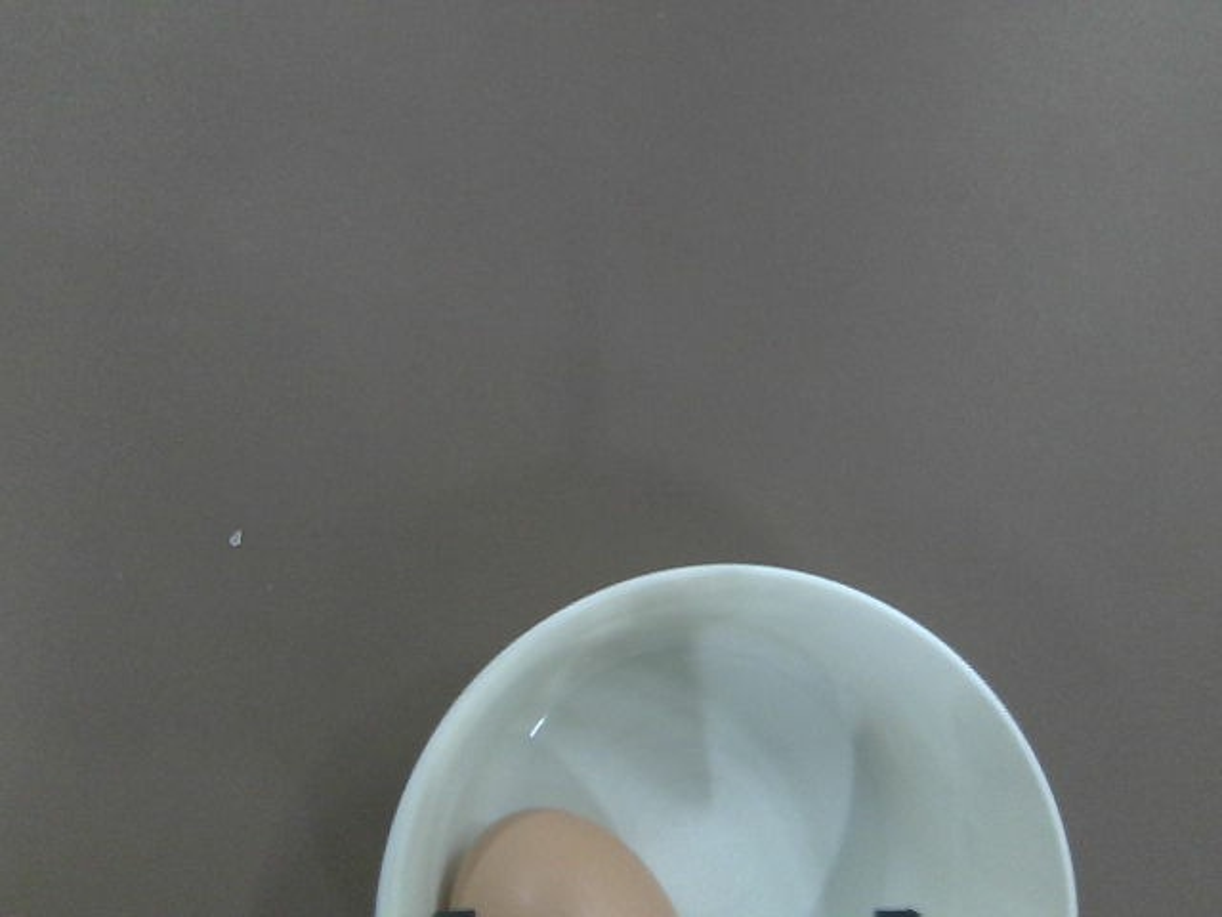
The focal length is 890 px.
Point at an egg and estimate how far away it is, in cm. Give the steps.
Position in the image: (545, 860)
Endpoints: (461, 863), (644, 863)
Size in pixels = 644 - 461 = 183 px
Real size ≈ 3.7 cm
Distance from the camera = focal length * real size / size in pixels = 890 * 3.7 / 183 = 18.0 cm
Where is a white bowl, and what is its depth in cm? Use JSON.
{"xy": [791, 749], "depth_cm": 19.7}
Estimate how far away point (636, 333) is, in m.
0.211
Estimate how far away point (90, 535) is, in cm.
19.4
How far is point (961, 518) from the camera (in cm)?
21.0
